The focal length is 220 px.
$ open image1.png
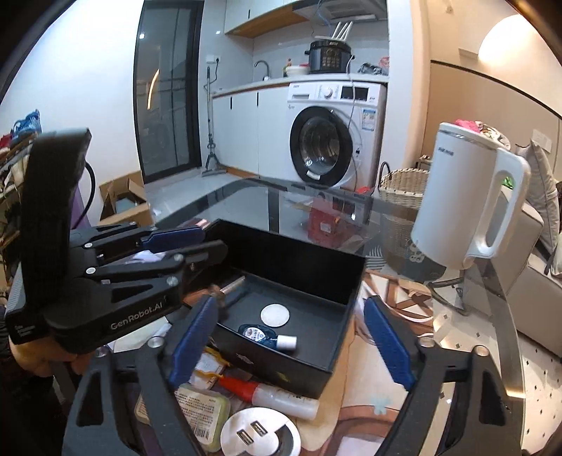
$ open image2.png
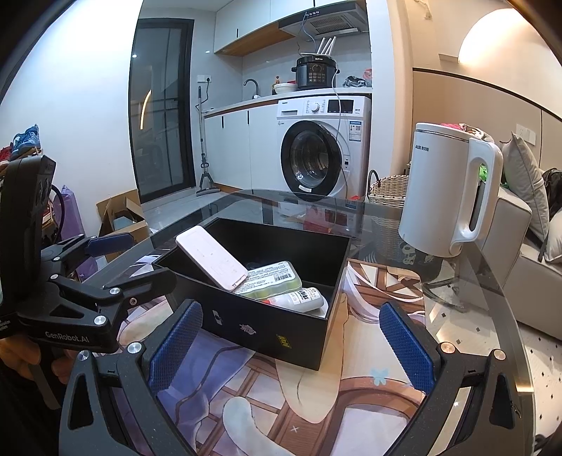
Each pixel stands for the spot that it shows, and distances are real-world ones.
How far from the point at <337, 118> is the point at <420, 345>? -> 49.6 in
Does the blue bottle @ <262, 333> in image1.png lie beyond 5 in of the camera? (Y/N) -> Y
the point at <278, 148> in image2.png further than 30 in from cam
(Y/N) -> Y
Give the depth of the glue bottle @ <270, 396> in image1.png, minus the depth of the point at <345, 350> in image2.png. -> -2.1 in
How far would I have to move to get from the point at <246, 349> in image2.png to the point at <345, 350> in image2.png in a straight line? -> 3.9 in
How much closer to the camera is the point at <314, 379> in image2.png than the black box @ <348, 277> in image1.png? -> 2.1 in
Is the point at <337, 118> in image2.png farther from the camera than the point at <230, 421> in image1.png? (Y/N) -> Y
